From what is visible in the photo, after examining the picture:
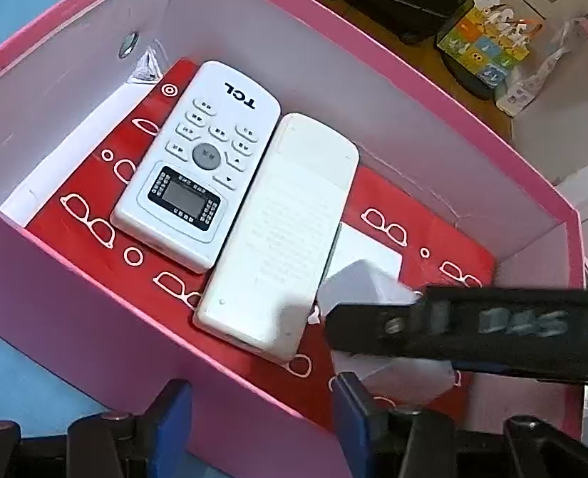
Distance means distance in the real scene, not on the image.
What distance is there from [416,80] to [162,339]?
21.0 cm

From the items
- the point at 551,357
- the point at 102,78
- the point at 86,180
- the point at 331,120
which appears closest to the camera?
the point at 551,357

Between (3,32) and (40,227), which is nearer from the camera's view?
(40,227)

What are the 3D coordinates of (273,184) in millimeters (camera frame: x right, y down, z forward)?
(-11, -29, 280)

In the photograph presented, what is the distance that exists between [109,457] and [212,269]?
0.606ft

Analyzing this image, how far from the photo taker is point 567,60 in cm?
149.7

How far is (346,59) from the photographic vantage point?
0.952ft

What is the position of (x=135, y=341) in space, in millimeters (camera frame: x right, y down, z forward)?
(-49, 31, 157)

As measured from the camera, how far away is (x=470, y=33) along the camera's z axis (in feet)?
5.003

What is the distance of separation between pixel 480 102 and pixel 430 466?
5.563 feet

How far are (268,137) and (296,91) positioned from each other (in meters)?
0.041

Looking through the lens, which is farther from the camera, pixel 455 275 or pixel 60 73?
pixel 455 275

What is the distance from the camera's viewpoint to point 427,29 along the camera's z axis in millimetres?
1464

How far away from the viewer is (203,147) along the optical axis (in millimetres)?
275

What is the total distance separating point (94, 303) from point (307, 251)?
14.3 centimetres

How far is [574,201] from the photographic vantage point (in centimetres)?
129.2

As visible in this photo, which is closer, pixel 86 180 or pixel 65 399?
pixel 65 399

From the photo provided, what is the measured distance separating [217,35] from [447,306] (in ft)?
0.752

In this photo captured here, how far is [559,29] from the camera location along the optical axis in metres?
1.468

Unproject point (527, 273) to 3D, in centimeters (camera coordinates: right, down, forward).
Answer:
(15.0, 2.0, 32.0)

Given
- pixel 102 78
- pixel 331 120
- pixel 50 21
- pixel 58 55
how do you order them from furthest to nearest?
pixel 331 120 → pixel 102 78 → pixel 58 55 → pixel 50 21

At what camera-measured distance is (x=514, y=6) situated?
150.1 cm

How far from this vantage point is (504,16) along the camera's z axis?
1494 mm
